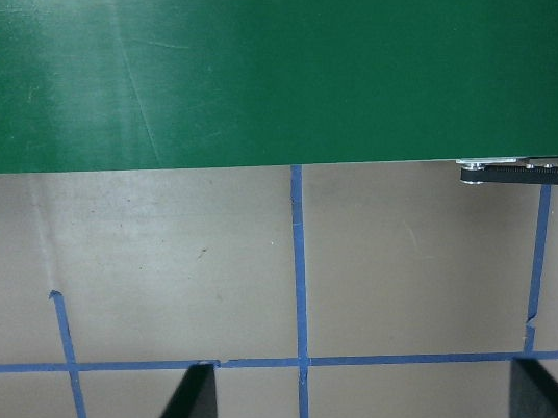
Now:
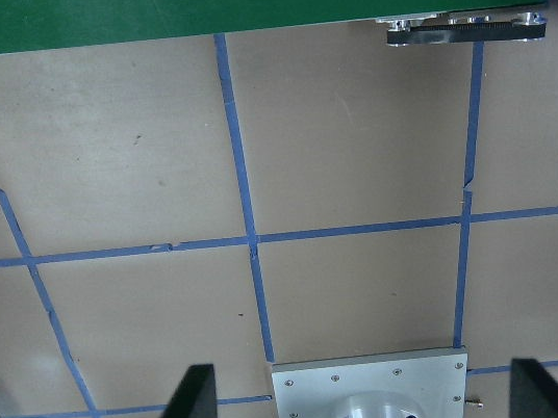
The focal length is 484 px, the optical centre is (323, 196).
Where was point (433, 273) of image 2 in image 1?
[490, 412]
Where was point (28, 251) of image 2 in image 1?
[73, 357]
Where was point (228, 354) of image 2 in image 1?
out of view
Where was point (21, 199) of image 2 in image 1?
[77, 303]
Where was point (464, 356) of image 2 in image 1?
out of view
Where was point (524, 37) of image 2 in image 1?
out of view
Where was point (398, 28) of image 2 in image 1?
[473, 167]
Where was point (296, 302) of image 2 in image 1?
out of view
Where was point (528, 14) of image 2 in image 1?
out of view
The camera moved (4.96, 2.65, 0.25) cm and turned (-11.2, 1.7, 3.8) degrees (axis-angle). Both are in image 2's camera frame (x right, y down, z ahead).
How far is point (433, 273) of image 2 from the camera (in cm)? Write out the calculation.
Same point in image 1: (490, 412)
Lens distortion: small
Corrected for the turn = (490, 412) rotated by (11.2, -1.7, -3.8) degrees = (474, 295)
Parallax in x = 474 - 433 = 41 px
Pixels from centre = 474 - 323 = 151 px
Depth = (focal length · move right - pixels from centre · move ahead) / parallax = (484 · 4.96 - 151 · 0.25) / 41 = (2400.64 - 37.75) / 41 = 2362.89 / 41 = 57.6 cm
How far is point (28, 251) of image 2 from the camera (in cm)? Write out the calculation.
Same point in image 1: (73, 357)
Lens distortion: small
Corrected for the turn = (73, 357) rotated by (11.2, -1.7, -3.8) degrees = (75, 275)
Parallax in x = 75 - 28 = 47 px
Pixels from centre = 75 - 323 = -248 px
Depth = (focal length · move right - pixels from centre · move ahead) / parallax = (484 · 4.96 - (-248) · 0.25) / 47 = (2400.64 - (-62)) / 47 = 2462.64 / 47 = 52.4 cm
